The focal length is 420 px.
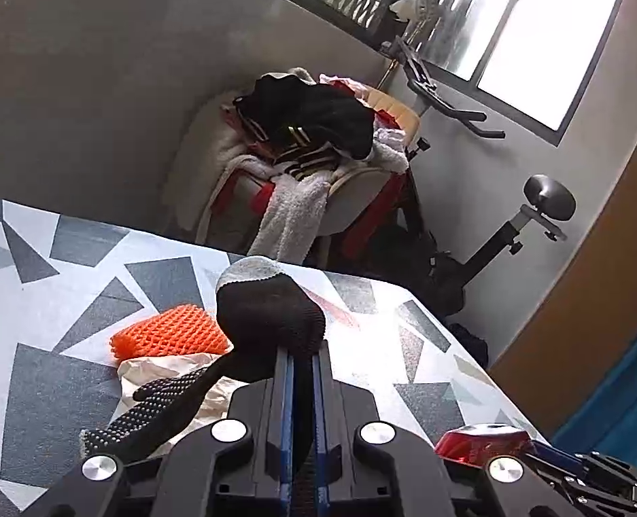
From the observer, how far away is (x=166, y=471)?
0.220 ft

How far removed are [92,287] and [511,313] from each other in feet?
4.933

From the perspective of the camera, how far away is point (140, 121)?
3.751 feet

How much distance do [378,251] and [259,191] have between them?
1.984ft

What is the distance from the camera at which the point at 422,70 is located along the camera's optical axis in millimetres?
1532

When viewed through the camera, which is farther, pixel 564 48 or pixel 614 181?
pixel 564 48

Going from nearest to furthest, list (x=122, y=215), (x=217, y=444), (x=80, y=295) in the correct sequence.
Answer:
(x=217, y=444)
(x=80, y=295)
(x=122, y=215)

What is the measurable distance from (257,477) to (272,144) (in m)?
1.198

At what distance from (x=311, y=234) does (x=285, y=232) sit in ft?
0.231

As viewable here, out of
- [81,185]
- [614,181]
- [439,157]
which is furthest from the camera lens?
[439,157]

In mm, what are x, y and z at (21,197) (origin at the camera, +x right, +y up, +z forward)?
(-849, 169, 970)

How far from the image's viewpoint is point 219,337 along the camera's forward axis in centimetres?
42.5

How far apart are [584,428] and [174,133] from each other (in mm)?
1515

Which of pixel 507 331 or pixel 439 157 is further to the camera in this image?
pixel 439 157

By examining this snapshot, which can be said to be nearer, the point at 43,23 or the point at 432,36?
the point at 43,23

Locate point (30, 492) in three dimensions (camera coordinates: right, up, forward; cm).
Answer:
(-20.8, -17.6, 21.7)

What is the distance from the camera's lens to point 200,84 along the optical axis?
3.993ft

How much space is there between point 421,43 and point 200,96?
1264 mm

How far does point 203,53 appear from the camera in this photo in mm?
1155

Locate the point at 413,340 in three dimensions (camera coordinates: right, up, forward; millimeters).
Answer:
(158, -137, 674)

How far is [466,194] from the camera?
5.484 feet

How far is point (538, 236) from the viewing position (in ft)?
4.693

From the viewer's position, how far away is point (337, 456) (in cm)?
7.9
